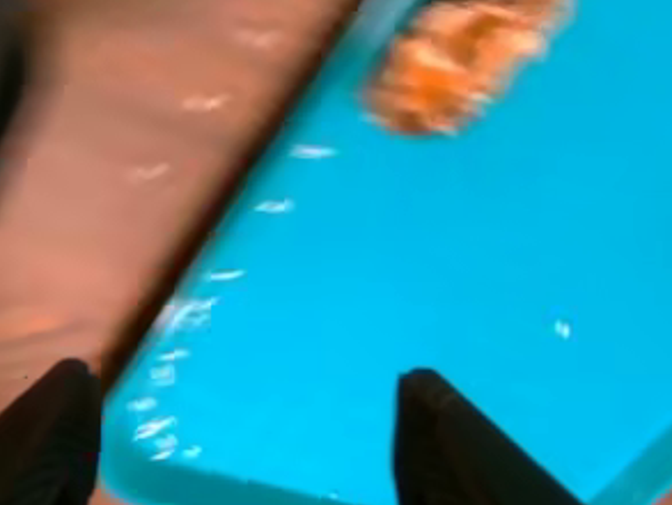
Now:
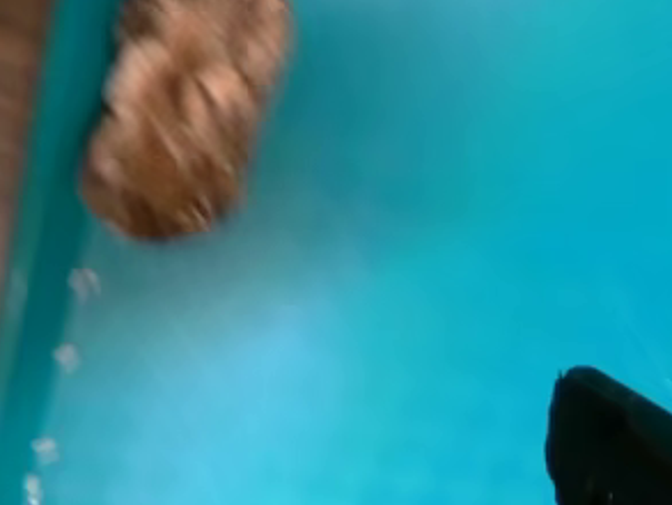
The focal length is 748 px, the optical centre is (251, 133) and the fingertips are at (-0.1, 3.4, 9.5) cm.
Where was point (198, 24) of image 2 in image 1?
out of view
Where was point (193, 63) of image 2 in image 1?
[503, 18]
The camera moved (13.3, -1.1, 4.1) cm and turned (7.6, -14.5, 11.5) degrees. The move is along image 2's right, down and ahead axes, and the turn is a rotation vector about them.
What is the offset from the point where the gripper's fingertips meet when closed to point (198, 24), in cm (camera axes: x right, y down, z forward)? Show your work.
Same point in image 1: out of view, so can't triangulate
Depth ~ 15.3 cm
Right of the camera = (x - centre x) * depth / focal length = (198 - 251) * 15.3 / 748 = -1.1 cm
Down from the camera = (y - centre y) * depth / focal length = (24 - 133) * 15.3 / 748 = -2.2 cm
Offset = (right, down, depth) - fingertips = (-1.1, -2.2, 15.3) - (-0.1, 3.4, 9.5) = (-1.0, -5.6, 5.8) cm
Would closing now pinch that exact spot? no
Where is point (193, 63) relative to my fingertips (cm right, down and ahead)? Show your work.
Same point in image 1: (503, 18)
Lens distortion: small
With the camera's turn undone = (503, 18) rotated by (-7.6, 14.5, -11.5) degrees = (708, 37)
Shift in x = 708 - 193 = 515 px
Pixels from centre = 708 - 251 = 457 px
Depth = (focal length * move right - pixels from centre * move ahead) / shift = (748 * 13.3 - 457 * 4.1) / 515 = (9948.4 - 1873.7) / 515 = 8074.7 / 515 = 15.7 cm
Right of the camera = (x - centre x) * depth / focal length = (193 - 251) * 15.7 / 748 = -1.2 cm
Down from the camera = (y - centre y) * depth / focal length = (63 - 133) * 15.7 / 748 = -1.5 cm
Offset = (right, down, depth) - fingertips = (-1.2, -1.5, 15.7) - (-0.1, 3.4, 9.5) = (-1.1, -4.9, 6.2) cm
Would closing now pinch that exact spot? no
